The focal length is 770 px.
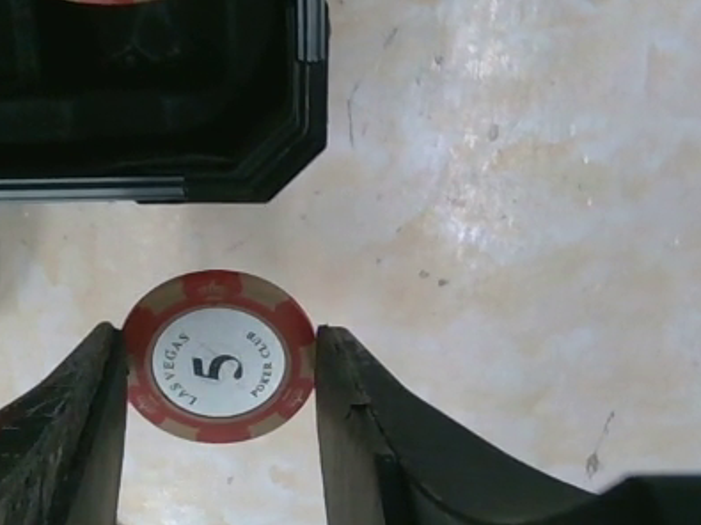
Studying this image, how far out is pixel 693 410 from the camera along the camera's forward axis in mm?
234

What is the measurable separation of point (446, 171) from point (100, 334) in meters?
0.104

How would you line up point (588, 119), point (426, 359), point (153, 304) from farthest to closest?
point (426, 359)
point (588, 119)
point (153, 304)

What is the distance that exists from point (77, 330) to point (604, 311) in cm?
14.6

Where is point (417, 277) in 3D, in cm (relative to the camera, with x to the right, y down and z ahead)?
(1.7, 0.4, 21.2)

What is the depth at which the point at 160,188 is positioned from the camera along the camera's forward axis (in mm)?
145

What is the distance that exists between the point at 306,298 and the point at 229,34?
8.5 cm

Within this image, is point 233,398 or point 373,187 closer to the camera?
point 233,398

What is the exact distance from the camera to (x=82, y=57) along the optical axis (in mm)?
157

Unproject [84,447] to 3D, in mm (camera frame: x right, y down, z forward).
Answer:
(-31, 22, 88)

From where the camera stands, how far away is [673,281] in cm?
21.8

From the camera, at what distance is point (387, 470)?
82 millimetres

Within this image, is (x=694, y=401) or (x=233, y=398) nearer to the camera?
(x=233, y=398)

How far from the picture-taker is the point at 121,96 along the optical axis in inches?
5.83

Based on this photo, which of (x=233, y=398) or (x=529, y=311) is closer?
(x=233, y=398)

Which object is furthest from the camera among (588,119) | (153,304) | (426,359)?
(426,359)

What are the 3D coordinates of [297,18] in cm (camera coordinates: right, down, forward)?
(-1.0, -4.4, 13.6)

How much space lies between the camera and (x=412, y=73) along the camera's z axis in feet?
0.626

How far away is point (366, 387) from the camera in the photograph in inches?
4.27

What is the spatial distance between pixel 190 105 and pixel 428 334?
0.332 ft

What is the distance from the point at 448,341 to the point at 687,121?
83mm

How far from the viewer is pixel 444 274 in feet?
0.696

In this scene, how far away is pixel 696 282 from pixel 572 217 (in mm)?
40
